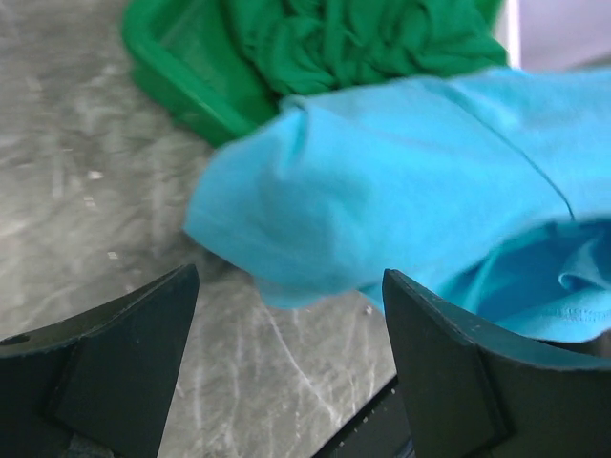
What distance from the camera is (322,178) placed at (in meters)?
0.169

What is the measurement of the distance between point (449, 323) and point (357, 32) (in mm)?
242

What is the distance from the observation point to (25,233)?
0.639 ft

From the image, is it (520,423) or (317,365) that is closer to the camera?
(520,423)

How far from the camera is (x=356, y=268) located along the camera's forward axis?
0.179m

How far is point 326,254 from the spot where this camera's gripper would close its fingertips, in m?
0.033

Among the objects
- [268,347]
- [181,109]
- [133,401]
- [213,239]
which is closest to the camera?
[133,401]

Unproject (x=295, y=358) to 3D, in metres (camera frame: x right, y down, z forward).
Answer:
(-0.007, 0.099, 0.292)

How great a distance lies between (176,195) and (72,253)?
0.069 m

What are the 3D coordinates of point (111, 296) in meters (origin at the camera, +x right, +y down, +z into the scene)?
(-0.113, 0.038, 0.217)

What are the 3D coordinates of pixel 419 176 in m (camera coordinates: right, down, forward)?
(0.054, -0.025, 0.173)

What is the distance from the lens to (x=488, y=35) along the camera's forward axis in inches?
11.53

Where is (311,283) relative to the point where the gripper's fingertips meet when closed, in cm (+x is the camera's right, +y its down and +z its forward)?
(1.0, 0.9, 4.4)

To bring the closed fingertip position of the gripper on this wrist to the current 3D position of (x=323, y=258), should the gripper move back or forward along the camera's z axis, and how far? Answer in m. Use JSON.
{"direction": "forward", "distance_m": 0.030}

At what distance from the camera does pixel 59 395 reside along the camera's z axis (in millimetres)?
67

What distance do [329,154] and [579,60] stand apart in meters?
0.553

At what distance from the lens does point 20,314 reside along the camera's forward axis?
0.628ft

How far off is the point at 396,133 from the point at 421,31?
0.407 ft

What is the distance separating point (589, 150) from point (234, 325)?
9.04 inches

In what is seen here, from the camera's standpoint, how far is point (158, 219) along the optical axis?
9.29 inches

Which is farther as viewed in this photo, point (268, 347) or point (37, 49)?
point (268, 347)

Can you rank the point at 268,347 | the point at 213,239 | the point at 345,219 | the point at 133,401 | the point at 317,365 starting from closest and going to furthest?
the point at 133,401
the point at 345,219
the point at 213,239
the point at 268,347
the point at 317,365

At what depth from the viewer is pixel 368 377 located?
33.8 centimetres

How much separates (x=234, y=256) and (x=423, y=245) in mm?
97

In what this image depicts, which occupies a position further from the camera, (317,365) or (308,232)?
(317,365)

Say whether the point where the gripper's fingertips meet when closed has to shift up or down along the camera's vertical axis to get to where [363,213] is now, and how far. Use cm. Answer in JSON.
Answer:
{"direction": "up", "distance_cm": 2.6}

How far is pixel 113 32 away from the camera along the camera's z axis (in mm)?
225
